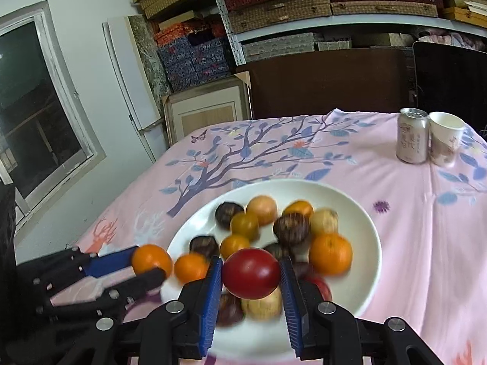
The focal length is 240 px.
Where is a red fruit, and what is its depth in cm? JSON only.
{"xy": [251, 273], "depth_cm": 11.3}
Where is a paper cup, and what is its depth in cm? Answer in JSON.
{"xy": [446, 126], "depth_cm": 27.8}
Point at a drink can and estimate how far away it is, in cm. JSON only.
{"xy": [413, 121], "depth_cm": 31.0}
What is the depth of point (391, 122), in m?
0.476
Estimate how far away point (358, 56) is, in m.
0.864
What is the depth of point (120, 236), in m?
0.401
